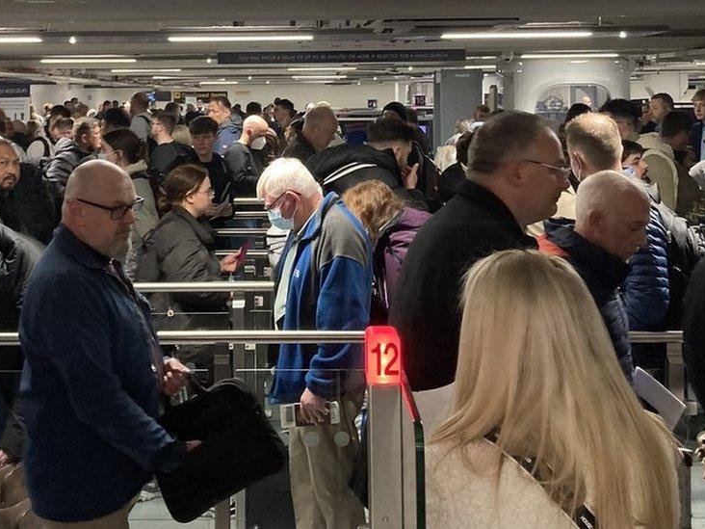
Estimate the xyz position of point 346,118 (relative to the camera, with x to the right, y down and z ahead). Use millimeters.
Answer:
(-116, -2700, 24259)

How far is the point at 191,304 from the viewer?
22.9 feet

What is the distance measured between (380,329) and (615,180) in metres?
1.27

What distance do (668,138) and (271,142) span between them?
4.65 m

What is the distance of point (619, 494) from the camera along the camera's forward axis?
2266 mm

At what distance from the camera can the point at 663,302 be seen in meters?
4.99

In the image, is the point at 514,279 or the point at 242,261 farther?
the point at 242,261

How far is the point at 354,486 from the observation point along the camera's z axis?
13.6ft

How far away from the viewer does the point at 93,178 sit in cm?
381

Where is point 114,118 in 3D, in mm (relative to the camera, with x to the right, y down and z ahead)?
(-1933, -1187, 10606)

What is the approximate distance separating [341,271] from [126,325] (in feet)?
4.44

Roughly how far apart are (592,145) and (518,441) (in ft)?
10.4

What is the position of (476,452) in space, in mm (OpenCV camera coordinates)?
(217, 330, 2319)

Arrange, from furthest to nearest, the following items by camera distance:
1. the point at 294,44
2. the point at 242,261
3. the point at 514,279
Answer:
the point at 294,44 → the point at 242,261 → the point at 514,279

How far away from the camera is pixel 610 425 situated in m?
2.30

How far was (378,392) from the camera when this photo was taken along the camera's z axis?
3.44 metres

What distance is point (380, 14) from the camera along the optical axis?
28.5 feet

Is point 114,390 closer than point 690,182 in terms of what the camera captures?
Yes

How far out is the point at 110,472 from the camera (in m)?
3.66

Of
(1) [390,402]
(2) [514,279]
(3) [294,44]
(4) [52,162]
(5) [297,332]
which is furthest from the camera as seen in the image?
(3) [294,44]

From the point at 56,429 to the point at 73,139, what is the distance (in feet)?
25.8

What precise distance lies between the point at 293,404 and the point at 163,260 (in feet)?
8.49

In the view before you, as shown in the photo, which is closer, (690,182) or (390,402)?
(390,402)
